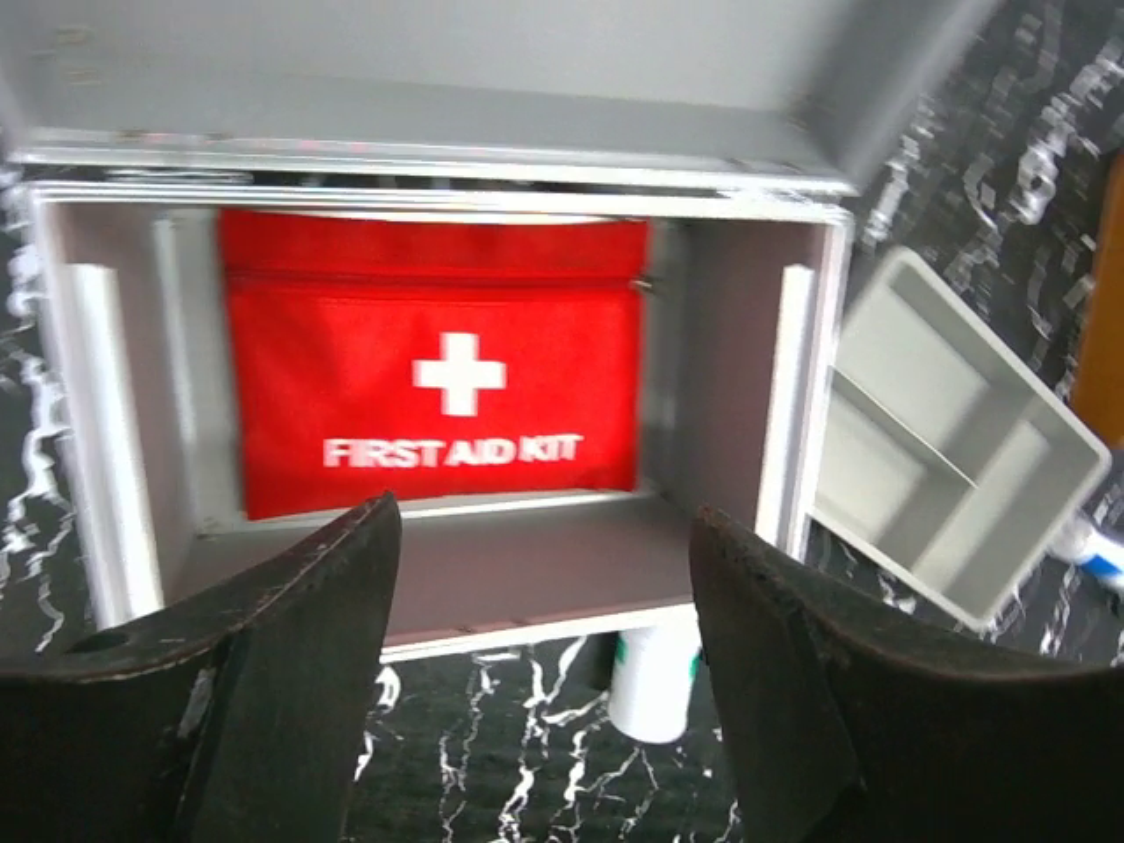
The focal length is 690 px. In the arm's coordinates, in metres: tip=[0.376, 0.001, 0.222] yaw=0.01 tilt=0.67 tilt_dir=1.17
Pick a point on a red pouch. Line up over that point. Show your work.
Red pouch: pixel (418, 359)
Going straight down, the gripper lands at: (432, 376)
Offset right in the image ≈ -0.005 m
Offset up in the image ≈ 0.007 m
Image right, in the arm's axes = (cos(yaw), sin(yaw)) = (cos(0.01), sin(0.01)) = (1.000, 0.010)
Image up, in the arm's axes = (-sin(yaw), cos(yaw)) = (-0.010, 1.000)
Move = offset right * image right + offset up * image up = -0.005 * (1.000, 0.010) + 0.007 * (-0.010, 1.000) = (-0.005, 0.007) m
New position = tip + move = (0.376, 0.001) + (-0.005, 0.007) = (0.371, 0.008) m
Length of the move = sqrt((-0.005)^2 + 0.007^2) = 0.009 m
Lined up already (within 0.02 m)? 0.009 < 0.02, so yes
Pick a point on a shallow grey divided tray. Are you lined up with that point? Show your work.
Shallow grey divided tray: pixel (958, 464)
Going straight down, the gripper lands at: (432, 376)
Offset right in the image ≈ 0.326 m
Offset up in the image ≈ -0.076 m
Image right, in the arm's axes = (cos(yaw), sin(yaw)) = (cos(0.01), sin(0.01)) = (1.000, 0.010)
Image up, in the arm's axes = (-sin(yaw), cos(yaw)) = (-0.010, 1.000)
Move = offset right * image right + offset up * image up = 0.326 * (1.000, 0.010) + (-0.076) * (-0.010, 1.000) = (0.327, -0.073) m
New position = tip + move = (0.376, 0.001) + (0.327, -0.073) = (0.703, -0.072) m
Length of the move = sqrt(0.327^2 + (-0.073)^2) = 0.335 m
Lined up (within 0.02 m)? 0.335 >= 0.02, so no
